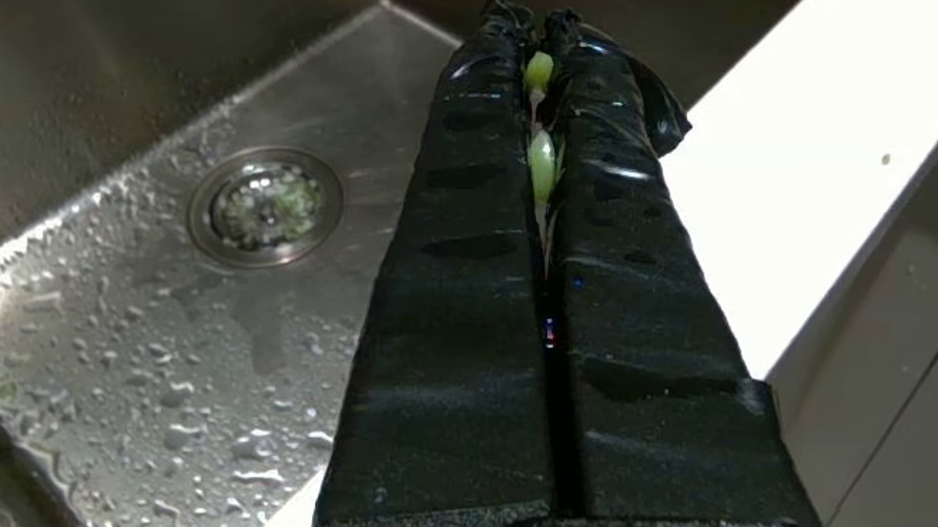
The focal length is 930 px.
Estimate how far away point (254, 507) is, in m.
0.544
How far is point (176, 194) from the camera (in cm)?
71.8
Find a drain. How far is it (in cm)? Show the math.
Location: (268, 192)
Edge pixels: (190, 207), (341, 207)
Apparent span = 341 - 190 = 151 px
Real span ≈ 11.5 cm
Depth = focal length * real span / apparent span = 930 * 11.5 / 151 = 70.8 cm
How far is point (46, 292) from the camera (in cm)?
65.1
